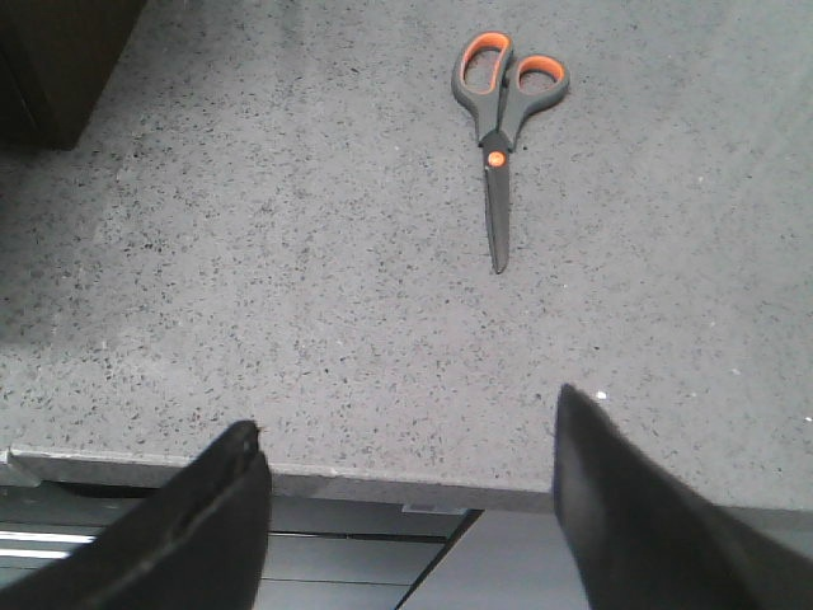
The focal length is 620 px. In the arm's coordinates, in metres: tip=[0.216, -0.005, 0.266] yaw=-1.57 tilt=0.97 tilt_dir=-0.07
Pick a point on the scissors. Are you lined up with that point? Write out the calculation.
Scissors: at (499, 127)
Spot straight below the gripper: (380, 603)
Offset right in the picture: about 0.072 m
Offset up in the picture: about 0.272 m
Picture right, in the arm's axes = (cos(yaw), sin(yaw)) = (cos(-1.57), sin(-1.57)) = (0.001, -1.000)
Picture up, in the arm's axes = (-sin(yaw), cos(yaw)) = (1.000, 0.001)
Move = offset right * picture right + offset up * picture up = 0.072 * (0.001, -1.000) + 0.272 * (1.000, 0.001) = (0.272, -0.072) m
Target = tip + move = (0.216, -0.005) + (0.272, -0.072) = (0.488, -0.077) m
Length of the move = sqrt(0.272^2 + (-0.072)^2) = 0.281 m
Lined up (within 0.02 m)? 0.281 >= 0.02, so no
